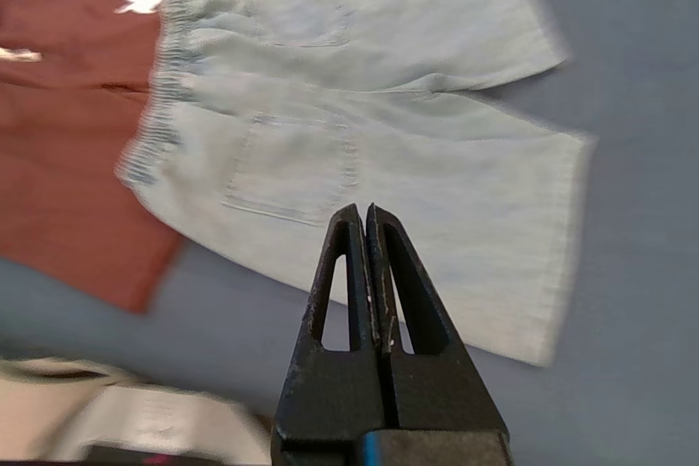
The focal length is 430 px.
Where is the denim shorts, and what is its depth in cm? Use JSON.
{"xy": [364, 140], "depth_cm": 52.4}
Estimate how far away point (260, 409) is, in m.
0.48
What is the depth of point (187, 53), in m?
0.57
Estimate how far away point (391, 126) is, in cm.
53.3
